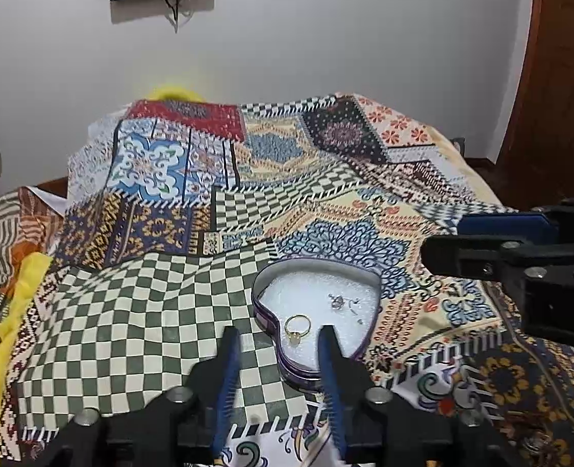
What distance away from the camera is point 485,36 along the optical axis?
1303 mm

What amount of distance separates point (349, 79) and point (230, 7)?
646 millimetres

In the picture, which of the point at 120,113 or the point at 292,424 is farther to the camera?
the point at 120,113

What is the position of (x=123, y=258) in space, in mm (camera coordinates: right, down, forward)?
(-184, 25, 319)

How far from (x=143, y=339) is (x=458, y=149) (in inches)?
65.76

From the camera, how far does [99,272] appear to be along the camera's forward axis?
0.301 metres

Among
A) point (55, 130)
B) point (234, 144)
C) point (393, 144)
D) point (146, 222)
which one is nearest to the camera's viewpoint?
point (146, 222)

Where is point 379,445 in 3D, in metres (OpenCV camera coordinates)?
(0.023, 0.051, 0.062)

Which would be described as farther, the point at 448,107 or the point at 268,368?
the point at 448,107

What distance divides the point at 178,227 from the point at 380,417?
0.344 metres

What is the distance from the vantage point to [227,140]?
1.893ft

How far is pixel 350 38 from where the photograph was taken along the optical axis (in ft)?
3.995

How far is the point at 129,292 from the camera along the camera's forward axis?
0.823ft

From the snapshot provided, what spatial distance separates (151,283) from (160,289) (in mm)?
11

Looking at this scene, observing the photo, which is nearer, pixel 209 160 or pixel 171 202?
pixel 171 202

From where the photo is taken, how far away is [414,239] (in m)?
0.293

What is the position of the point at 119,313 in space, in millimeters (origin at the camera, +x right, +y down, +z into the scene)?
(-140, 65, 229)

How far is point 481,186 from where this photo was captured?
54.8 cm

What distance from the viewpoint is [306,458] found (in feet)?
0.532

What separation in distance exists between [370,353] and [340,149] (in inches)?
19.46

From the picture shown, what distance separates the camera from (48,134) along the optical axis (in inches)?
41.39

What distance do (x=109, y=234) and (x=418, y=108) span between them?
5.561 feet

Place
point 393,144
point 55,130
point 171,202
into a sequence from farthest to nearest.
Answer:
point 55,130
point 393,144
point 171,202
